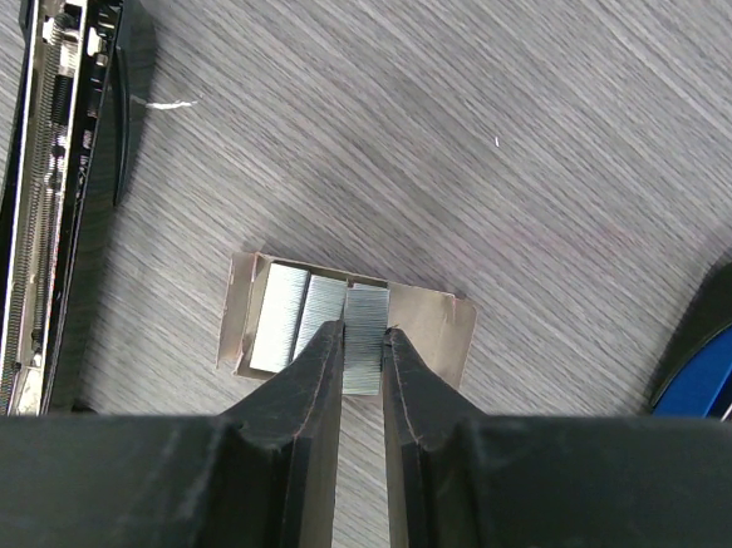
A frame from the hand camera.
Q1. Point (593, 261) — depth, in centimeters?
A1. 17.2

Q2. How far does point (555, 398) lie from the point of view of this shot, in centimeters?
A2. 17.9

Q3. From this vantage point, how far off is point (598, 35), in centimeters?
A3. 16.2

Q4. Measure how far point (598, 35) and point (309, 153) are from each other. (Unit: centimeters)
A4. 10.4

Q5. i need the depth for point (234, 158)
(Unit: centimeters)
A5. 16.1

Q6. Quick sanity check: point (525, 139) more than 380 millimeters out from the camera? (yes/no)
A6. No.

